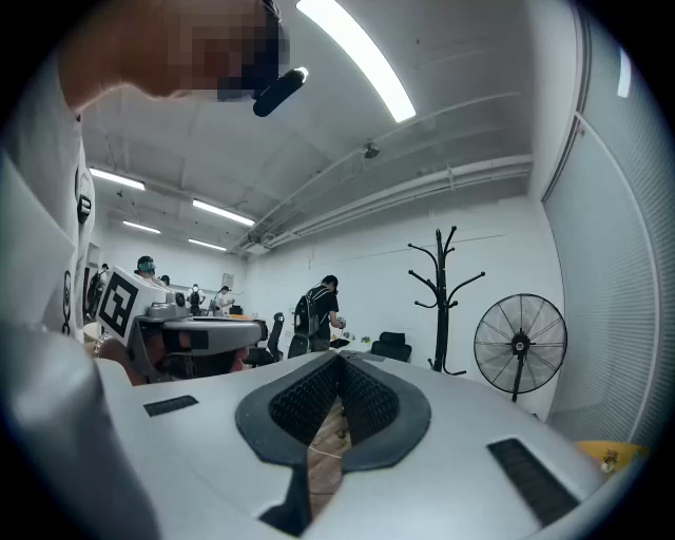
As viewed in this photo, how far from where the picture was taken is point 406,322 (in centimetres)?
194.1

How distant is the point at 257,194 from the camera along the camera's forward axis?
10.152 feet

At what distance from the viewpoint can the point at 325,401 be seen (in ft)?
0.280

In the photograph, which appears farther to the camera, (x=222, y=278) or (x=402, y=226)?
(x=222, y=278)

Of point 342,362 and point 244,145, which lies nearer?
point 342,362

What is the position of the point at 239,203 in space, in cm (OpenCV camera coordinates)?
(-237.3, -168.0, 330.1)

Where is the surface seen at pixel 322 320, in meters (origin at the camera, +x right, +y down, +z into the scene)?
(-0.183, 0.547, 1.772)

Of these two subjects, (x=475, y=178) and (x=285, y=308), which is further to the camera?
(x=285, y=308)

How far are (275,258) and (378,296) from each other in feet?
11.891

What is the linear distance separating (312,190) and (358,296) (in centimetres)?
227.3

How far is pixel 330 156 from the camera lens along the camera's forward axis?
2247 millimetres

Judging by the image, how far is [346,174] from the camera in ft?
8.166

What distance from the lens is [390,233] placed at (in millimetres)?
2378

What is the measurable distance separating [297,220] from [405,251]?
2.617m

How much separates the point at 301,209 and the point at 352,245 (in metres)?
1.549

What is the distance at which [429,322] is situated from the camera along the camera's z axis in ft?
5.723

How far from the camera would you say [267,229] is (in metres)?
4.028
